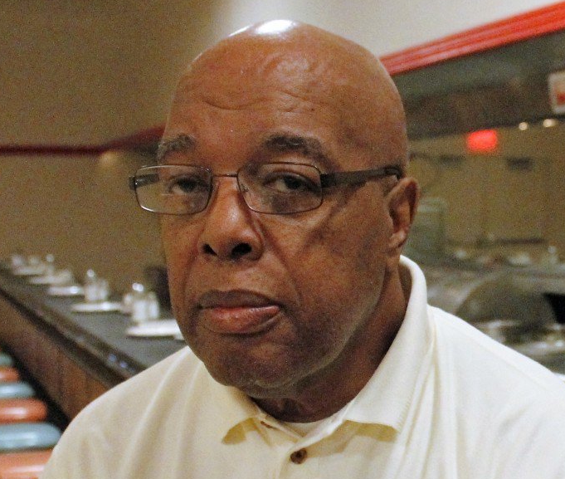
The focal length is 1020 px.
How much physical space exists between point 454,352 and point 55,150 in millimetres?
11737

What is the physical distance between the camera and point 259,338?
1.05 metres

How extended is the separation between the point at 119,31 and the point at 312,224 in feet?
38.7

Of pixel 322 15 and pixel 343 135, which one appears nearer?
pixel 343 135

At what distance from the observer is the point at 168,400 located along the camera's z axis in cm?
126

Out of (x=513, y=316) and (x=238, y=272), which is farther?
(x=513, y=316)

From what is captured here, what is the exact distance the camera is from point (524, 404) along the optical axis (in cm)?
107

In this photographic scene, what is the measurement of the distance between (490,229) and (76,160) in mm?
6073

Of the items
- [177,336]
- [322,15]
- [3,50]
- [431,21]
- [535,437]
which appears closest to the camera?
[535,437]

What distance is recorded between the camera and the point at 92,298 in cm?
611

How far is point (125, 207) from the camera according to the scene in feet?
41.5

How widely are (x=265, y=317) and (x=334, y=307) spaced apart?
0.08m

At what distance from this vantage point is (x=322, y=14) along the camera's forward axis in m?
6.14

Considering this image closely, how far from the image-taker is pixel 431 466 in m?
1.08

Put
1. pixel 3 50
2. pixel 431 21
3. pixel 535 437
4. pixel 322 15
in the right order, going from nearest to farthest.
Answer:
1. pixel 535 437
2. pixel 431 21
3. pixel 322 15
4. pixel 3 50

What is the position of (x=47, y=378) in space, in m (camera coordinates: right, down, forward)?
(-1.40, 0.82, 6.10)

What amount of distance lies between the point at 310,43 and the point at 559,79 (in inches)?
183

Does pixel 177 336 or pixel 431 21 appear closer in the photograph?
pixel 177 336

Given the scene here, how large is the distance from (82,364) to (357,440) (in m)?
3.53

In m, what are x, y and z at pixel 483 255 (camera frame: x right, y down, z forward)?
(1.58, 0.12, 7.98)

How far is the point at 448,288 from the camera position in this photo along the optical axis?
4997 millimetres

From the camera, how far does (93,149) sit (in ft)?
41.4

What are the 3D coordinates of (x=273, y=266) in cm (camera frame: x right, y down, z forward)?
(-1, 3, 105)
